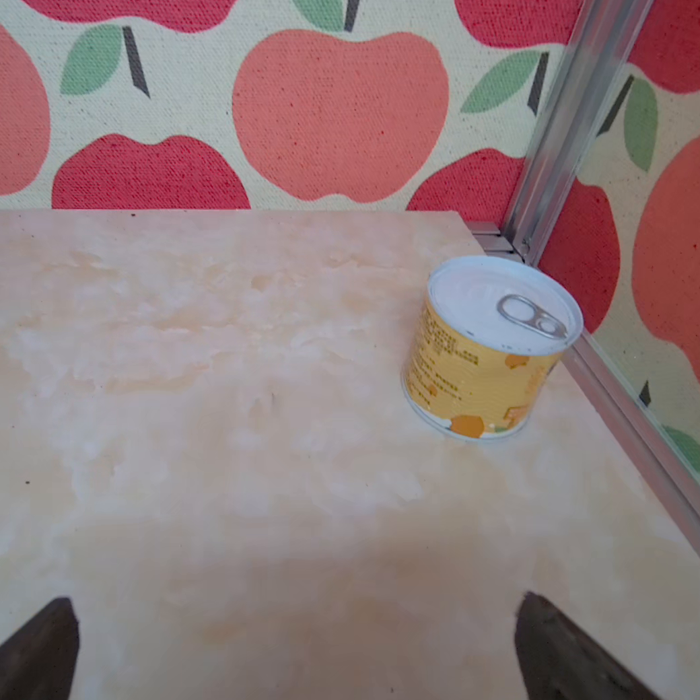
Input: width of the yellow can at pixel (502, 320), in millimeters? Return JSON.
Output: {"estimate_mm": 67}
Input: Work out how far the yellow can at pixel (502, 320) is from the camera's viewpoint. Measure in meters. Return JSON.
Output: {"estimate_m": 0.224}
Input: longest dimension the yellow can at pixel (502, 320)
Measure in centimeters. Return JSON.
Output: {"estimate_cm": 9.8}
